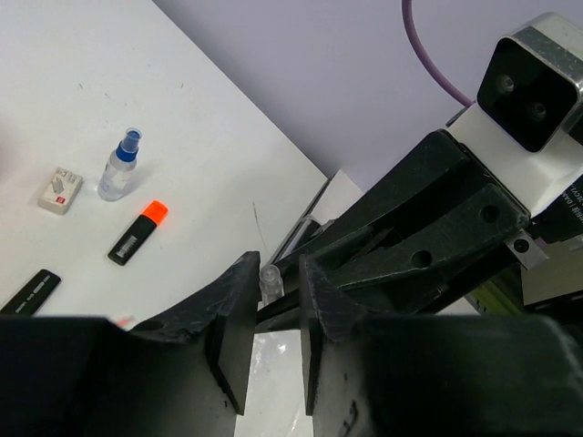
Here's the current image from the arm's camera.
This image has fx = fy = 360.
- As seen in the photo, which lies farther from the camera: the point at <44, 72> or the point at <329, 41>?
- The point at <329, 41>.
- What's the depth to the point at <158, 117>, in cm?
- 60.1 cm.
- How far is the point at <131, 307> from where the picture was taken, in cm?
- 44.1 cm.
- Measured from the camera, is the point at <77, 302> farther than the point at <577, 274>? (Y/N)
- N.
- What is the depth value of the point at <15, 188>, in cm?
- 42.3 cm.
